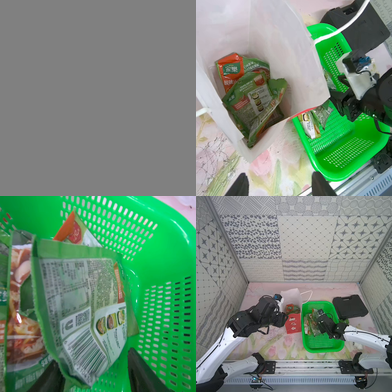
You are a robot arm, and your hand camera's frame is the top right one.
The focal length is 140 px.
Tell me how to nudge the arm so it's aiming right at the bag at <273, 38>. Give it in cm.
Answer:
left by 1.2 cm, up by 7.5 cm
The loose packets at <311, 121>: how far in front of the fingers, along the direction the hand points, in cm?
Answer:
20.6 cm
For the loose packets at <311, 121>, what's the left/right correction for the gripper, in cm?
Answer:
right by 7.4 cm
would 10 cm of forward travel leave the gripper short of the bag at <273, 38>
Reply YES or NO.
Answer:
YES
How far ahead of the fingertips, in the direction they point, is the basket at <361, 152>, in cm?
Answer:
20.5 cm
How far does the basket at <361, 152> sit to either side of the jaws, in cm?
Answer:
right by 21.8 cm
